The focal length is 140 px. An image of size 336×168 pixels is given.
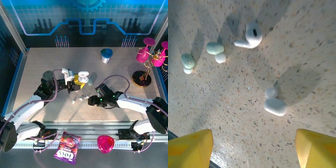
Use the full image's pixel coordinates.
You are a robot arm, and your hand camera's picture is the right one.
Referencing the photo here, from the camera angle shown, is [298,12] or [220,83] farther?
[220,83]

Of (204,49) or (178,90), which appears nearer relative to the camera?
(204,49)

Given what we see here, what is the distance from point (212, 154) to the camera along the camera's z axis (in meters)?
0.202

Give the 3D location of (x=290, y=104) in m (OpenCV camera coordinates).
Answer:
(0.035, 0.019, 0.125)

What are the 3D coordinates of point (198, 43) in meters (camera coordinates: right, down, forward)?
(-0.070, -0.053, 0.180)

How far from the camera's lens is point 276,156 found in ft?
0.465

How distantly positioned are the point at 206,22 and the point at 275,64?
10.5cm

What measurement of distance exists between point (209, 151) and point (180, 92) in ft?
0.548

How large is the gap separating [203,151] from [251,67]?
89mm

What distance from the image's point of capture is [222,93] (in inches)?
6.73

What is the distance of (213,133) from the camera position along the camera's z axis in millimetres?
193

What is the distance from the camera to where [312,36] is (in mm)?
107

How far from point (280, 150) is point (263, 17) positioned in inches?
5.20

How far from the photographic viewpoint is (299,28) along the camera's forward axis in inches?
4.38

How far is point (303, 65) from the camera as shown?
0.374 feet

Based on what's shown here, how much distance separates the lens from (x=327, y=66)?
0.105 meters

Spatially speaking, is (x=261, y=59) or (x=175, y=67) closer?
(x=261, y=59)

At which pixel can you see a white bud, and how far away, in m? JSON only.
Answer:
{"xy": [275, 105], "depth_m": 0.120}
